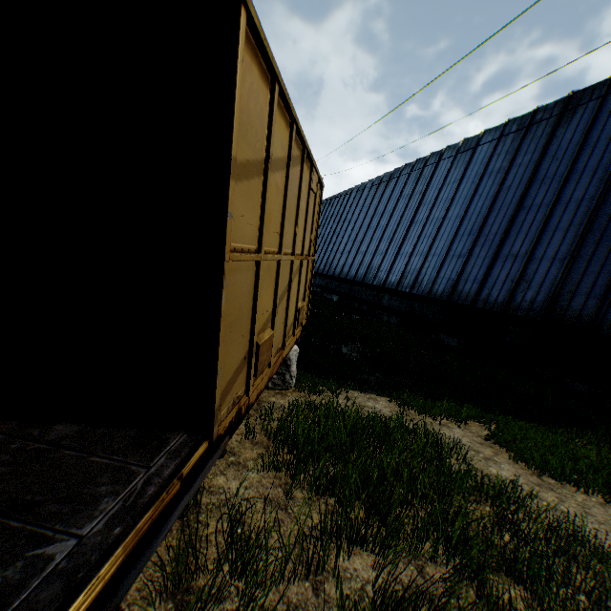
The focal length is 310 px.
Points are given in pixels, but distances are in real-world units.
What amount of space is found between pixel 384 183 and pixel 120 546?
90.7 feet

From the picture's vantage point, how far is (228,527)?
9.06 ft

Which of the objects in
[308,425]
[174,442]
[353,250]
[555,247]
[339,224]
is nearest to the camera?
[174,442]

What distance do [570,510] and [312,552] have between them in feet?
12.5

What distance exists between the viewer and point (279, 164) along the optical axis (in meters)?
3.38

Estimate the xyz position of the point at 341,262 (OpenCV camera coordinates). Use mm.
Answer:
(3221, -3908, 27484)

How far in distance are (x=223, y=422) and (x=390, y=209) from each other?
75.1 feet

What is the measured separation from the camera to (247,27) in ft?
6.98

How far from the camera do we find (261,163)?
110 inches

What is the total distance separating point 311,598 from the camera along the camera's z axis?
2.31m

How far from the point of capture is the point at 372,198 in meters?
26.3

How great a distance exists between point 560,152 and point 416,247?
7.52 meters

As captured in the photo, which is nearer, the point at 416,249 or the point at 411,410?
the point at 411,410

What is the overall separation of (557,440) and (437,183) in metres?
16.8

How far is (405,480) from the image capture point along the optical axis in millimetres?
3367

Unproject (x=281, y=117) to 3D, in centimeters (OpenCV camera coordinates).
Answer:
(-26, -197, 321)

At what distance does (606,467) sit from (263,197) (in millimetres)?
6858

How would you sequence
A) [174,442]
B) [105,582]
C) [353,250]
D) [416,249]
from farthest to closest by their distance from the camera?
[353,250] > [416,249] > [174,442] > [105,582]

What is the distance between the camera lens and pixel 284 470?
3678 mm

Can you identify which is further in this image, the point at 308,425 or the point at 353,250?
the point at 353,250

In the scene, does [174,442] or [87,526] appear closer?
[87,526]

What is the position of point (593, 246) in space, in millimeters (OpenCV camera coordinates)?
(9282, -1893, 9852)

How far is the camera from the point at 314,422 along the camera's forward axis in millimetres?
4797
